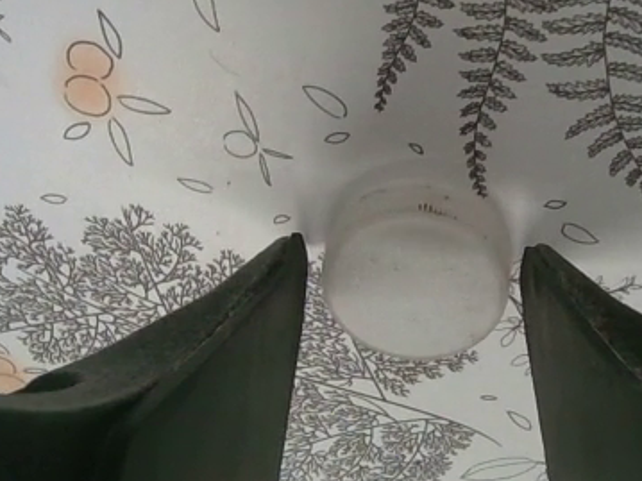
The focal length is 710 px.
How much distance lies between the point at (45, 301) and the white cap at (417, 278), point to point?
96 millimetres
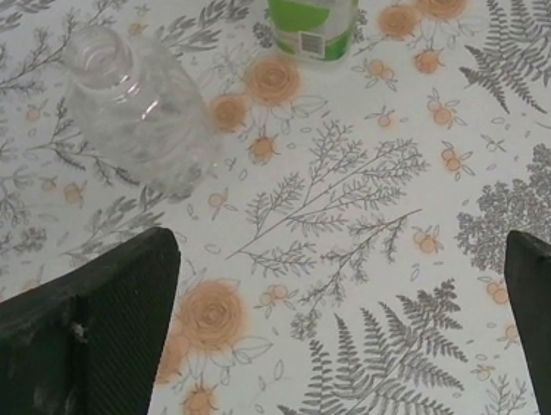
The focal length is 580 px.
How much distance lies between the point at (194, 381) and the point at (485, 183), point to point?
239 millimetres
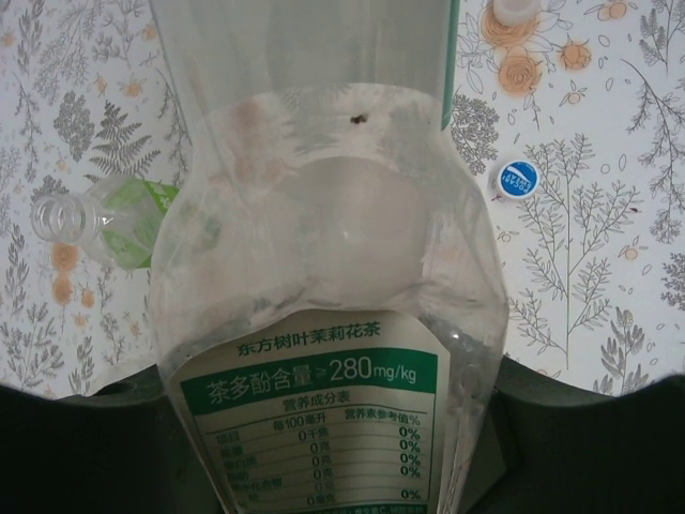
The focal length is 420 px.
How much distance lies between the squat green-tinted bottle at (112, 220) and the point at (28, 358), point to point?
329 millimetres
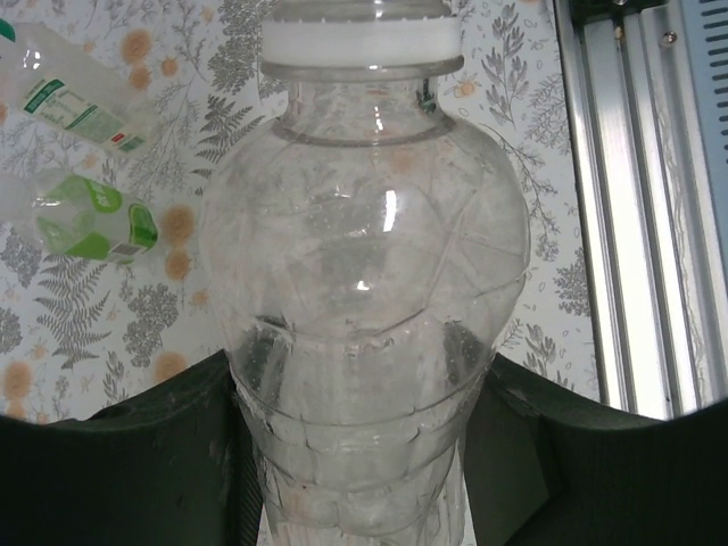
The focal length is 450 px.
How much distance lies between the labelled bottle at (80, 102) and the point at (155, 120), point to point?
88 millimetres
